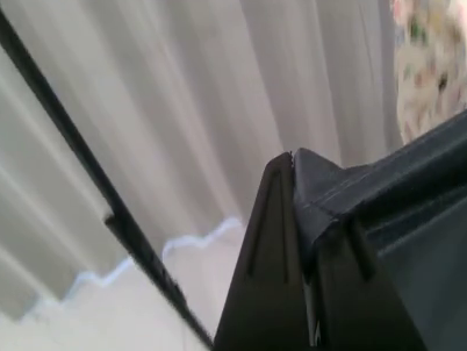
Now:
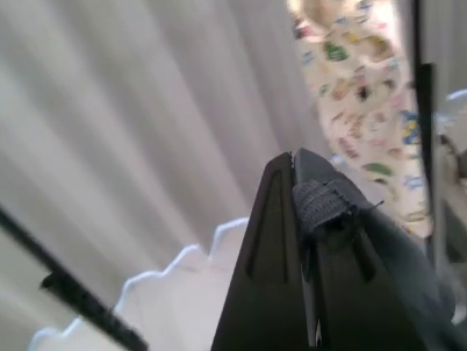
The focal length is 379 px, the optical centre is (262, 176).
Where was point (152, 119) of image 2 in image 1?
[219, 89]
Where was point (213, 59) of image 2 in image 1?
[287, 38]
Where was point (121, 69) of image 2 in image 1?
[198, 35]
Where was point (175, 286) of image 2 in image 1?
[213, 255]
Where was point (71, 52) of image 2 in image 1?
[155, 13]
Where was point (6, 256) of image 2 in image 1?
[65, 197]
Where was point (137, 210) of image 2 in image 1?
[189, 176]
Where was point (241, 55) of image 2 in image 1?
[315, 37]
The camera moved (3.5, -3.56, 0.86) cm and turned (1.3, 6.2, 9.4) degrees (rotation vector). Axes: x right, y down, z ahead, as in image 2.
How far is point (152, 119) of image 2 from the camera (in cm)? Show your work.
Same point in image 1: (219, 89)
Lens distortion: small
With the camera's turn undone = (219, 89) rotated by (-1.3, -6.2, -9.4) degrees = (164, 108)
Shift in x = 164 - 152 = 12 px
Pixels from centre = 164 - 262 = -98 px
Depth = (focal length × move right - pixels from centre × move ahead) / shift = (379 × 3.5 - (-98) × 0.86) / 12 = (1326.5 - (-84.28)) / 12 = 1410.78 / 12 = 117.6 cm
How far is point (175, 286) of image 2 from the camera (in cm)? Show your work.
Same point in image 1: (213, 255)
Lens distortion: small
With the camera's turn undone = (213, 255) rotated by (-1.3, -6.2, -9.4) degrees = (185, 276)
Shift in x = 185 - 175 = 10 px
Pixels from centre = 185 - 262 = -77 px
Depth = (focal length × move right - pixels from centre × move ahead) / shift = (379 × 3.5 - (-77) × 0.86) / 10 = (1326.5 - (-66.22)) / 10 = 1392.72 / 10 = 139.3 cm
